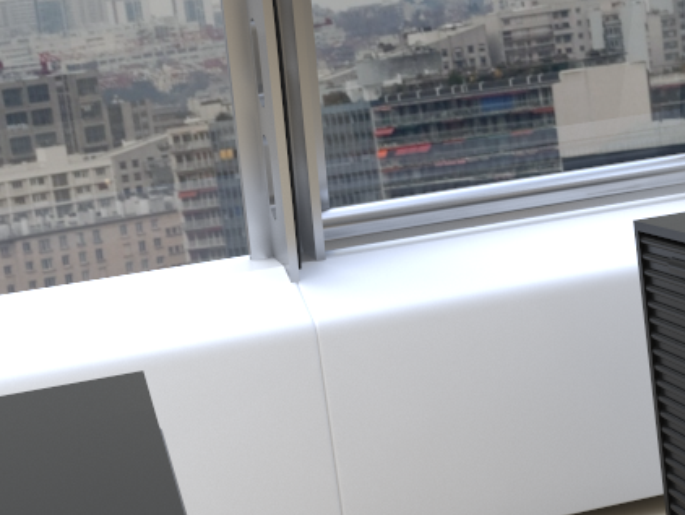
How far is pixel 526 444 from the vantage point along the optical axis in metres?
3.47

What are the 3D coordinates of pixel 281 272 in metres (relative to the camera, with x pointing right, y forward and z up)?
(-0.15, 3.59, -0.04)

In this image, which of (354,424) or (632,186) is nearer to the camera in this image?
(354,424)

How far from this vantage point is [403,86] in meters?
3.72

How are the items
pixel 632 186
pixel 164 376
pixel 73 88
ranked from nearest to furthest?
1. pixel 164 376
2. pixel 73 88
3. pixel 632 186

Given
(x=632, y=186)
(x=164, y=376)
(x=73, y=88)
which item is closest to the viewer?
(x=164, y=376)

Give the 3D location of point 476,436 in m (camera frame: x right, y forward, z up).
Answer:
(0.32, 3.44, -0.43)

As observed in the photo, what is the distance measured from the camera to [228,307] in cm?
344

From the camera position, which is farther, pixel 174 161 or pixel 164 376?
pixel 174 161

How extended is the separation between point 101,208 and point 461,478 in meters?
1.13

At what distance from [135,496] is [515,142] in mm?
2615

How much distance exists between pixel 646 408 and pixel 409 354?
62cm

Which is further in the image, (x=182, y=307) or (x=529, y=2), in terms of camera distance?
(x=529, y=2)

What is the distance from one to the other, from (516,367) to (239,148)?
90 centimetres

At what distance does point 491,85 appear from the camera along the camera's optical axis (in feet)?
12.4

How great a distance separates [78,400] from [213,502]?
1.56m

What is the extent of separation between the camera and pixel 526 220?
3.84 metres

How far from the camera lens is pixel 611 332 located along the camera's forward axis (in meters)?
3.48

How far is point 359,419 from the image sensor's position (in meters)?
3.38

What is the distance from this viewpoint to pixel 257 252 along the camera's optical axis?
3.79 m

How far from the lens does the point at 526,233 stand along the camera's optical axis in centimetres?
368

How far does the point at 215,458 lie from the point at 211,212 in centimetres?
71

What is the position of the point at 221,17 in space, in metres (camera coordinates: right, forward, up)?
(-0.29, 3.55, 0.59)
